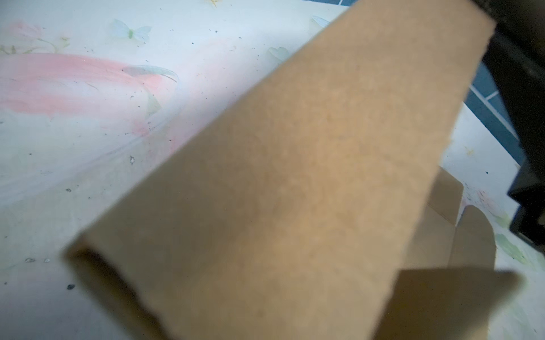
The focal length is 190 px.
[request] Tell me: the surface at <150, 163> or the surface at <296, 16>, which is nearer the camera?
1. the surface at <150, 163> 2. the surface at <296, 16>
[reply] 1. the surface at <150, 163>
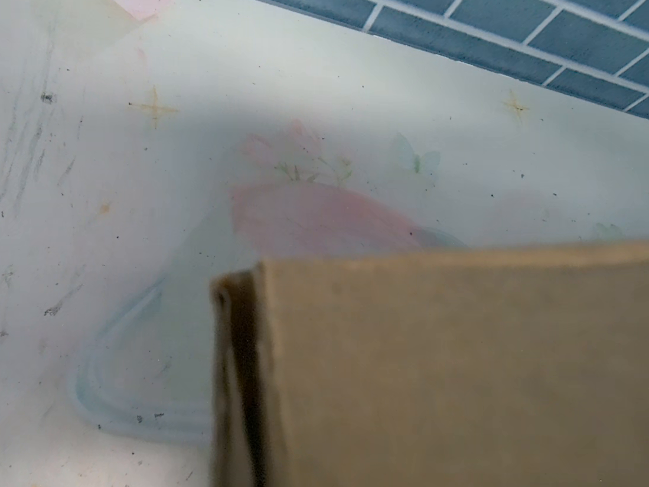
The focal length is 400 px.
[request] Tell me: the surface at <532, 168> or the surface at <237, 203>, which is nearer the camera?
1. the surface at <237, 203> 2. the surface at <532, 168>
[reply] 1. the surface at <237, 203>
